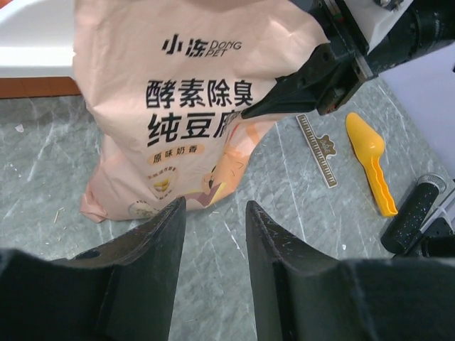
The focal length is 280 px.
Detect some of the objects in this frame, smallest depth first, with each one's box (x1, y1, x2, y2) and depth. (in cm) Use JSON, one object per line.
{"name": "black microphone", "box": [381, 174, 446, 254], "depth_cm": 50.2}
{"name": "metal ruler", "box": [296, 114, 338, 188], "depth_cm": 51.9}
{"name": "yellow plastic scoop", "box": [346, 112, 397, 217], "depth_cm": 53.8}

